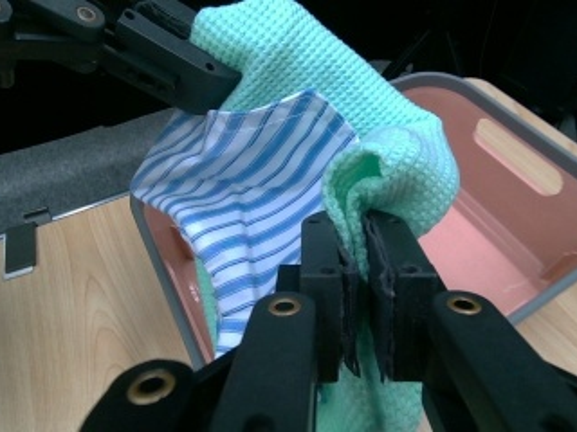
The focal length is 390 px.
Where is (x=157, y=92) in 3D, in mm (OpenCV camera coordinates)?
(-44, -42, 137)

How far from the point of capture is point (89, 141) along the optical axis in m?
1.449

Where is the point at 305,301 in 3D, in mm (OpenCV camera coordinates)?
(3, 15, 69)

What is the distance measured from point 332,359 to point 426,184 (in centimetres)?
4.7

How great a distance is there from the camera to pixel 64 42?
0.395ft

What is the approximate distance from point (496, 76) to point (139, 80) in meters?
1.622

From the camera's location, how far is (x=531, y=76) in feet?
4.402

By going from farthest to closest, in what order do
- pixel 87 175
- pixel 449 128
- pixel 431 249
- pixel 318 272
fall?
pixel 87 175 > pixel 449 128 > pixel 431 249 > pixel 318 272

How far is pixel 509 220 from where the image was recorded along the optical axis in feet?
1.018

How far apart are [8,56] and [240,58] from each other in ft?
0.224

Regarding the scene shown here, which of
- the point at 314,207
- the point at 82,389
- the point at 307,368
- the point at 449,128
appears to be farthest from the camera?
the point at 449,128

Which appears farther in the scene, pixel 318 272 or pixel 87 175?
pixel 87 175

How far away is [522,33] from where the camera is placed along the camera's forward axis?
1.272 m

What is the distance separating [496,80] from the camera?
144.1 centimetres

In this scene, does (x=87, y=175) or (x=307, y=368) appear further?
(x=87, y=175)

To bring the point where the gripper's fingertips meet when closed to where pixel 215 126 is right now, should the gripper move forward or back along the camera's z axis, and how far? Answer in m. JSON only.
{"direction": "forward", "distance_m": 0.029}

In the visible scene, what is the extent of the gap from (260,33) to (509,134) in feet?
0.799

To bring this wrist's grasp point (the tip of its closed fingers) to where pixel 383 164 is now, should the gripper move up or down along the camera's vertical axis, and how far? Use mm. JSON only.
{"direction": "up", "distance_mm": 19}

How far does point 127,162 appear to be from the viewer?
1.371 m

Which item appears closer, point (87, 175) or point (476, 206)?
point (476, 206)

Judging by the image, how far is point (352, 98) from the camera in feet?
0.395

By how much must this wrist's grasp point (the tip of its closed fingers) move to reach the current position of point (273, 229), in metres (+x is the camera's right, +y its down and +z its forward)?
(-0.022, -0.002, 0.019)

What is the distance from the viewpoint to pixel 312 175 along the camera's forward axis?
12.9 centimetres

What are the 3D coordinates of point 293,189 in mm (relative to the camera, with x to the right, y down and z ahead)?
(2, -9, 133)

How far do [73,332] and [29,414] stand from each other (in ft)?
0.172

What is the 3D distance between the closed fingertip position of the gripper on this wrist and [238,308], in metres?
0.039
